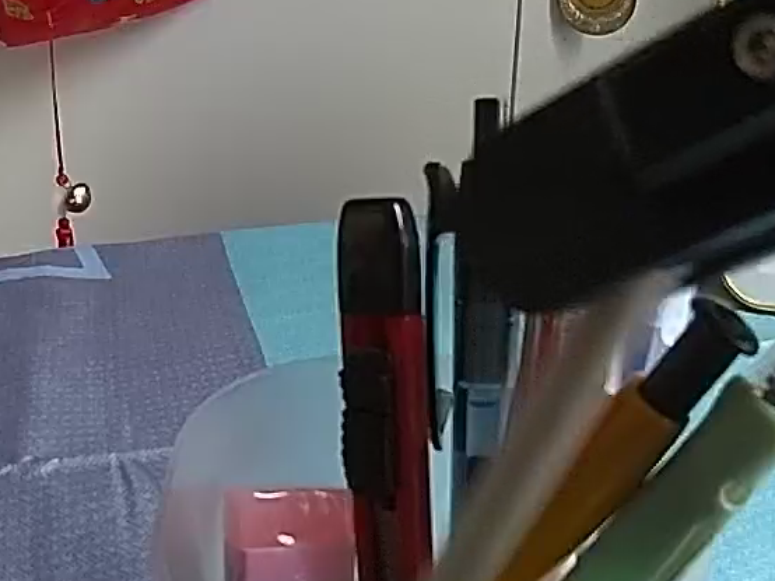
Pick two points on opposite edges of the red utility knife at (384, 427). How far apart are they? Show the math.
Physical size ~ 1.4 cm
Opposite edges: (341, 429), (430, 426)
Size in the image = sqrt((430 - 341)**2 + (429 - 426)**2) = 89 px
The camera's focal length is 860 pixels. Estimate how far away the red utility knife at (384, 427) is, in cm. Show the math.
Distance from the camera = focal length * physical size / size in the image = 860 * 1.4 / 89 = 13.5 cm
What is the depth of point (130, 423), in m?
0.28
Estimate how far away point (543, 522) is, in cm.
10.2
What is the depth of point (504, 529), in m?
0.10
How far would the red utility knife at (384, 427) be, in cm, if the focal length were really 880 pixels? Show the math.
Distance from the camera = focal length * physical size / size in the image = 880 * 1.4 / 89 = 13.8 cm
